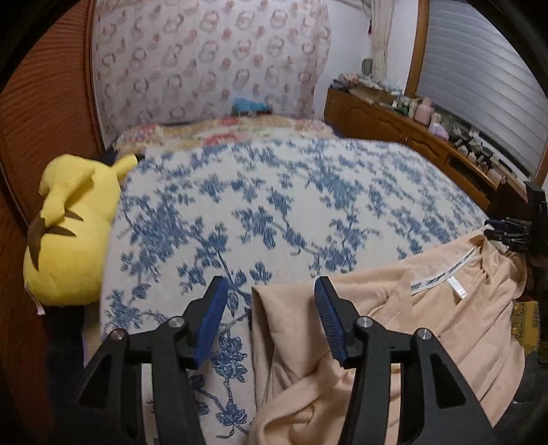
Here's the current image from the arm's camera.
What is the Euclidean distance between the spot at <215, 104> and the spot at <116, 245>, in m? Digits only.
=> 1.96
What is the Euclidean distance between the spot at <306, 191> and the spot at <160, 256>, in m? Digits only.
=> 0.18
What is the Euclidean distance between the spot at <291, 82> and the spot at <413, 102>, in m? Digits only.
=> 1.18
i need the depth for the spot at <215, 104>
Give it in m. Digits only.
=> 1.69
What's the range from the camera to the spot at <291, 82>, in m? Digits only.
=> 1.72
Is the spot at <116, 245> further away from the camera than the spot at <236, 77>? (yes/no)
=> No
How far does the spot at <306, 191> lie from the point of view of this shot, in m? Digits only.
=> 0.25
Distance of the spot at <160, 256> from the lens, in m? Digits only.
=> 0.17
